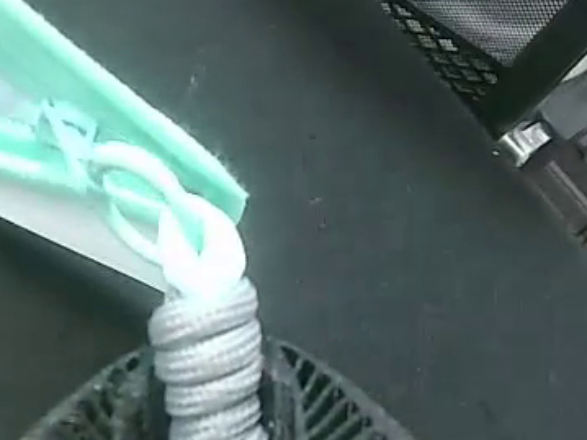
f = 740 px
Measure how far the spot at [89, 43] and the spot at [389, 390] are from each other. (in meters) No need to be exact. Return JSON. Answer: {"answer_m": 0.25}
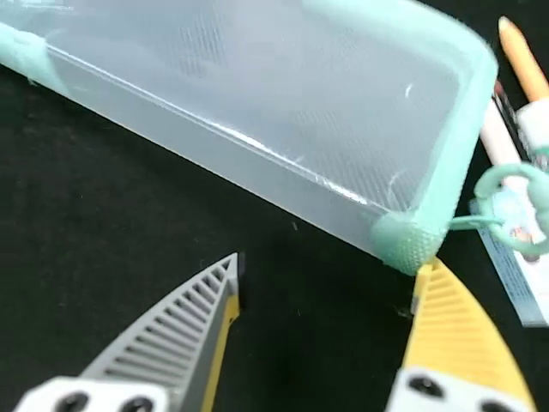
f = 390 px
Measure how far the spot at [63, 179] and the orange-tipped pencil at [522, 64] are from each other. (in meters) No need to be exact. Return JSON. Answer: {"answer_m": 0.25}
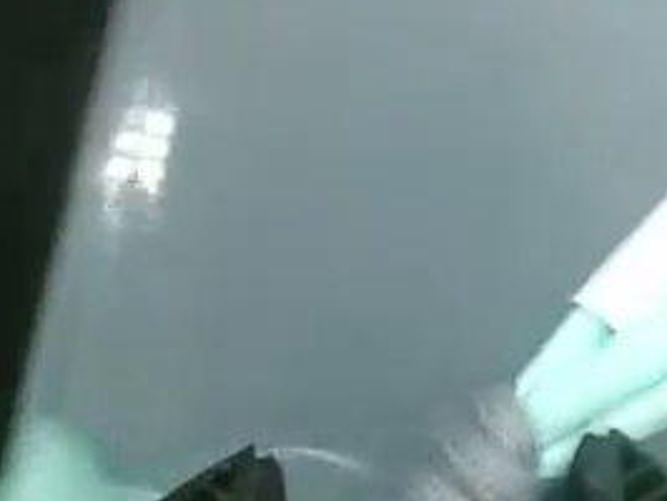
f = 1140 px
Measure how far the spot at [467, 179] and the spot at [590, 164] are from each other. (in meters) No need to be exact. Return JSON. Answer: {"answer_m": 0.02}
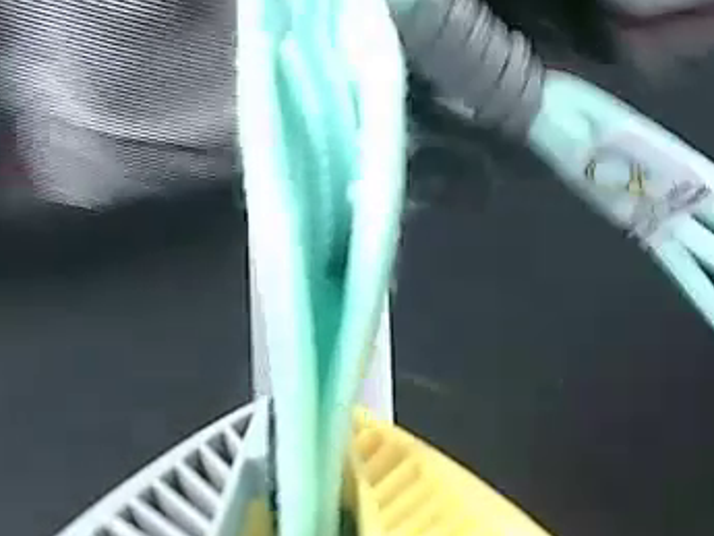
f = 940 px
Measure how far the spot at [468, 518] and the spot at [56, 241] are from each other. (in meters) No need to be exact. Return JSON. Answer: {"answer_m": 0.53}
